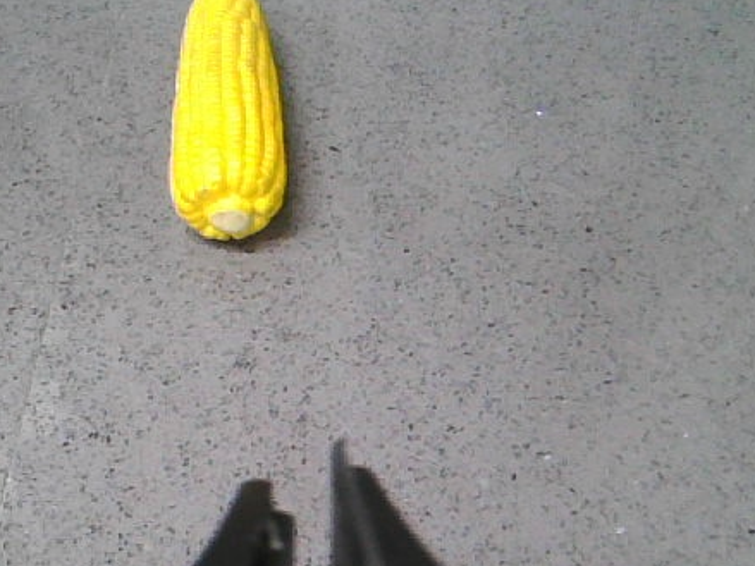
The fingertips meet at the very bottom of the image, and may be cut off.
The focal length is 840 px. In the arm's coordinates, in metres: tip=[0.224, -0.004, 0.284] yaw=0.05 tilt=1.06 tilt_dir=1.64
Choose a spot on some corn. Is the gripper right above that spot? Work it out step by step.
Corn: at (231, 105)
Spot straight below the gripper: below the picture
Gap right in the picture ≈ -0.035 m
Gap up in the picture ≈ 0.260 m
Picture right, in the arm's axes = (cos(yaw), sin(yaw)) = (cos(0.05), sin(0.05)) = (0.999, 0.050)
Picture up, in the arm's axes = (-sin(yaw), cos(yaw)) = (-0.050, 0.999)
Move = gap right × picture right + gap up × picture up = -0.035 × (0.999, 0.050) + 0.260 × (-0.050, 0.999) = (-0.048, 0.258) m
New position = tip + move = (0.224, -0.004) + (-0.048, 0.258) = (0.176, 0.254) m
Distance to move = √((-0.048)² + 0.258²) = 0.262 m
Lined up (within 0.02 m)? 0.262 ≥ 0.02, so no
